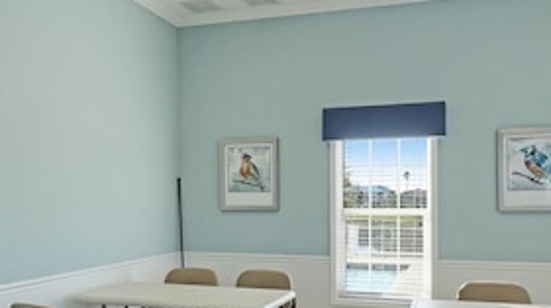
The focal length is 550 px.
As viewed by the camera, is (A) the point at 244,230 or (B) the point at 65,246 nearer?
(B) the point at 65,246

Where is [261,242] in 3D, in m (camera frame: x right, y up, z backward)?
(-0.14, -0.91, -5.48)

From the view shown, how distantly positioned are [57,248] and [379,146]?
3.02m

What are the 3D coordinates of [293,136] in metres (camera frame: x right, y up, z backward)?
(0.18, 0.16, -5.47)

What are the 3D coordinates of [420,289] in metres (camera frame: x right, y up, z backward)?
(1.37, -1.29, -5.08)

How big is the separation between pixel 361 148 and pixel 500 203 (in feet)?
4.46

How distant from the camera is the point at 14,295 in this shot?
3528 mm

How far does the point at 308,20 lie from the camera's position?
549cm

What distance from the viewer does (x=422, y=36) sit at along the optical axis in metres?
5.15

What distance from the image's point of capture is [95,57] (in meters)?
4.55

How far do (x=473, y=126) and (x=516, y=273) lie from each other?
1353 mm

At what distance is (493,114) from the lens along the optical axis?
492cm

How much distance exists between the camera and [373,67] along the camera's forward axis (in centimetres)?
527

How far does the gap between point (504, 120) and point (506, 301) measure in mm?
1774

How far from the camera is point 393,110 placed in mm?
5124

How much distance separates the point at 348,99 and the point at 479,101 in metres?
1.19

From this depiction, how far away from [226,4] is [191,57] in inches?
27.6

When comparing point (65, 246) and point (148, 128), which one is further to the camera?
point (148, 128)

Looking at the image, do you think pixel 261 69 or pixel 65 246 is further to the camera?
pixel 261 69

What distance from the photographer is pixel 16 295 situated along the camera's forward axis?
354 centimetres

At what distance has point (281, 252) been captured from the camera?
5410 millimetres
